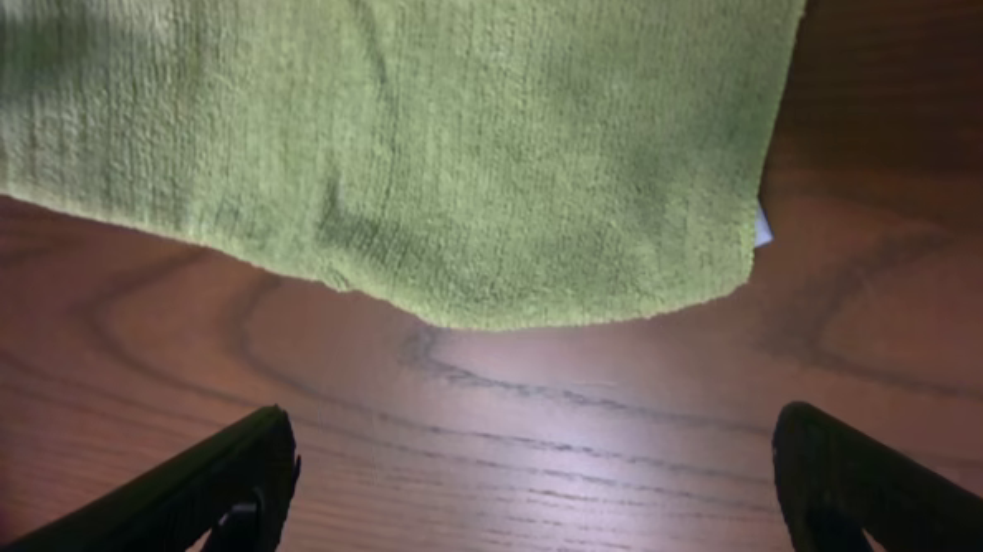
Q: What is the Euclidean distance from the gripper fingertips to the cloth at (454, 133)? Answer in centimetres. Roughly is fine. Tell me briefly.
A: I'd put it at 14 centimeters.
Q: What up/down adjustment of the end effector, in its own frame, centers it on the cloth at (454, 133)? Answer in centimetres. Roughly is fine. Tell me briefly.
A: Go 3 centimeters up.
